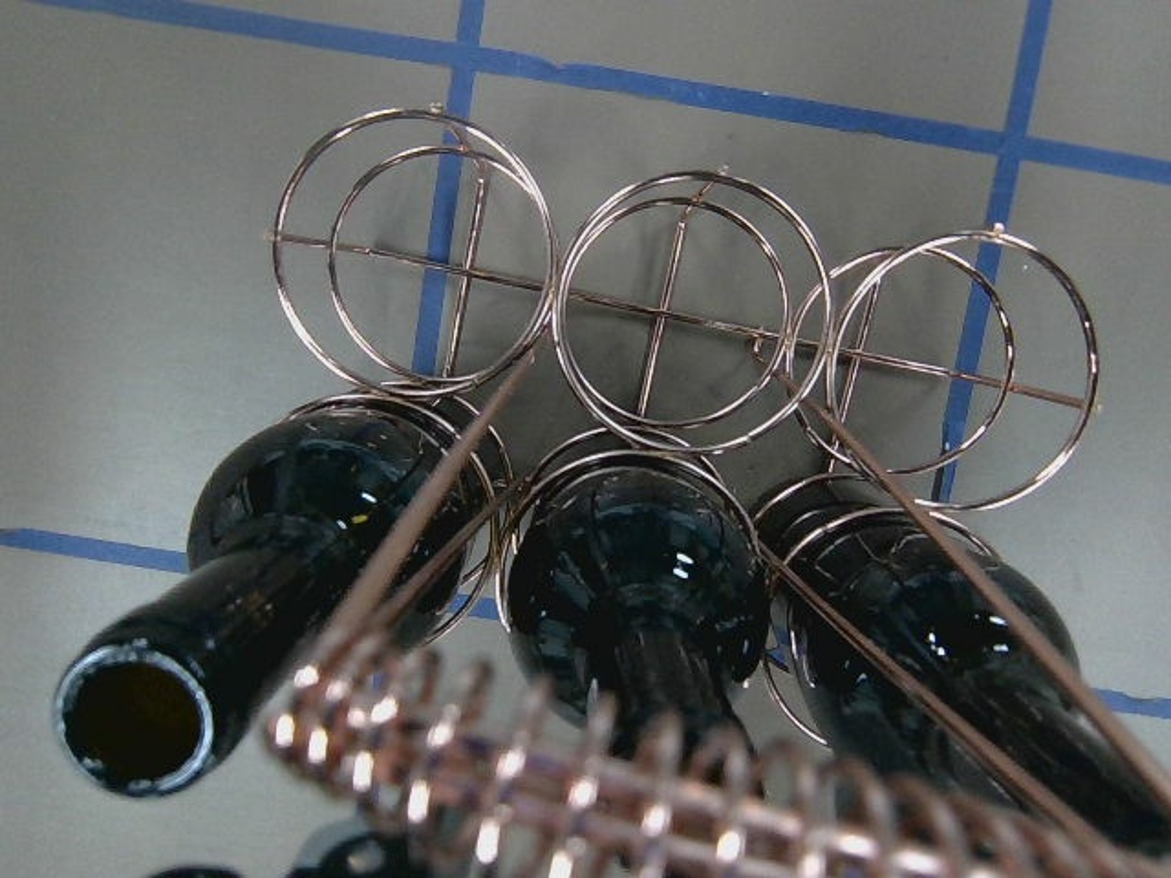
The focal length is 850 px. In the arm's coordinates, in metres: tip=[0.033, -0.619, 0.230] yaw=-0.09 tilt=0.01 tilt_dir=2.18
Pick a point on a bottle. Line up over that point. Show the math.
Bottle: pixel (160, 694)
Where the gripper would land: (653, 751)
Gap right in the picture ≈ -0.078 m
Gap up in the picture ≈ 0.023 m
Picture right, in the arm's axes = (cos(yaw), sin(yaw)) = (cos(-0.09), sin(-0.09)) = (0.996, -0.090)
Picture up, in the arm's axes = (-sin(yaw), cos(yaw)) = (0.090, 0.996)
Move = gap right × picture right + gap up × picture up = -0.078 × (0.996, -0.090) + 0.023 × (0.090, 0.996) = (-0.076, 0.030) m
Goal = tip + move = (0.033, -0.619) + (-0.076, 0.030) = (-0.043, -0.589) m
Distance to move = √((-0.076)² + 0.030²) = 0.082 m
Lined up already (within 0.02 m)? 0.082 ≥ 0.02, so no
